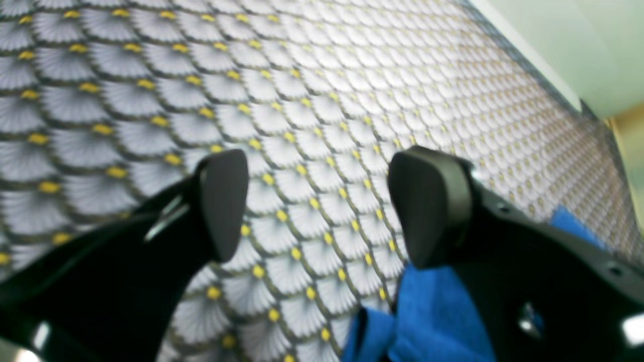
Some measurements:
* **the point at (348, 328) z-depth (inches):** 7.4
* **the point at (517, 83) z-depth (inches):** 18.9
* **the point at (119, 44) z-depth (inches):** 7.1
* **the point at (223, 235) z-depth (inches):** 3.5
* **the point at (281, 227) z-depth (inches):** 7.4
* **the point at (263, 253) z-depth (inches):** 7.0
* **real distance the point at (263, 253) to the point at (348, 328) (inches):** 3.1
